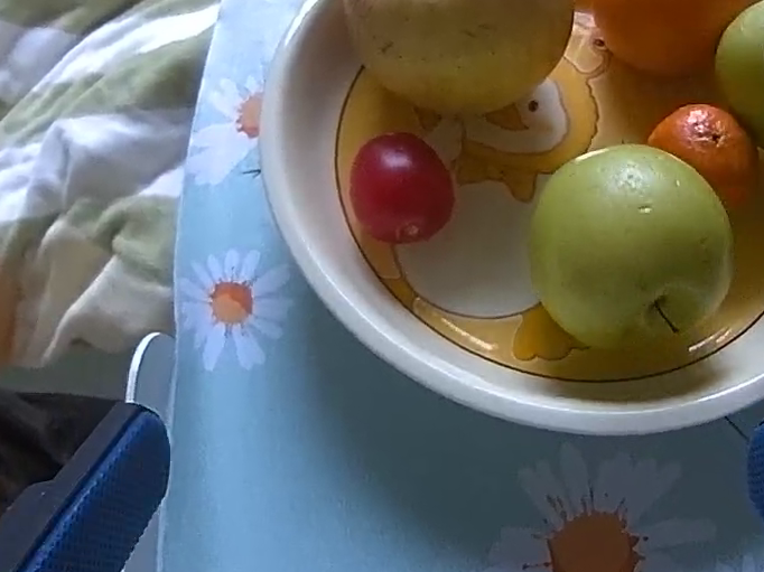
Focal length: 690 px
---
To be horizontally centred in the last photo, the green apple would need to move left.
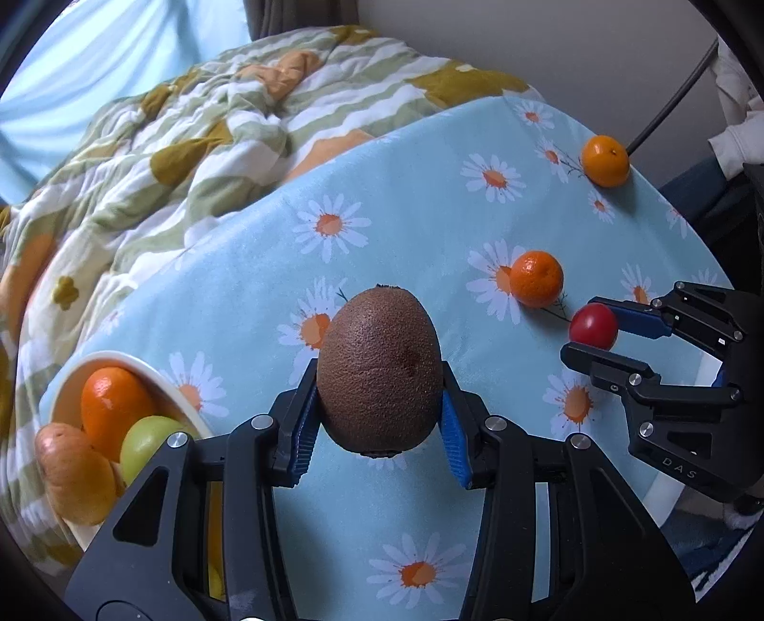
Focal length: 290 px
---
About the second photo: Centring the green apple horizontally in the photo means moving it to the right.
